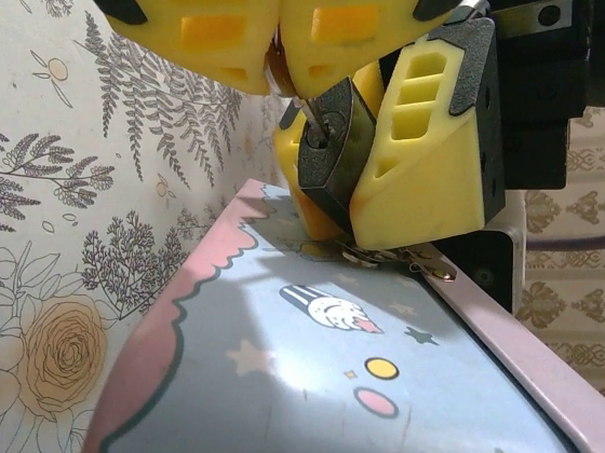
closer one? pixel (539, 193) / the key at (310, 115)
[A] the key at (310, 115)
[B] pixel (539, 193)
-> A
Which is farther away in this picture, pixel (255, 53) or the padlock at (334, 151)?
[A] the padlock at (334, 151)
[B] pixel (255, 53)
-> A
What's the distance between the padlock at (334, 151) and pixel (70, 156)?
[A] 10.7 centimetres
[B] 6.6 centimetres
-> A
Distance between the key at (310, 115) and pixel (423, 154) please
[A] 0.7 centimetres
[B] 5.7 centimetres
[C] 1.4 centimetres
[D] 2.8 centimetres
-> D
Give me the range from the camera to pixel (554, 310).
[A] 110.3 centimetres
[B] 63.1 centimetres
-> B
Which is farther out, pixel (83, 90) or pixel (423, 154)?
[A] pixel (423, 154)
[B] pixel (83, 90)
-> B
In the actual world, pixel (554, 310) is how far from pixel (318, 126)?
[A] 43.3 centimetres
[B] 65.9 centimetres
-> B
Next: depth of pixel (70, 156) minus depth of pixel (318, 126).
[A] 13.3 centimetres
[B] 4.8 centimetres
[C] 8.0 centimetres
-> B
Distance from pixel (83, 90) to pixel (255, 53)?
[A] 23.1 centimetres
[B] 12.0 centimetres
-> B
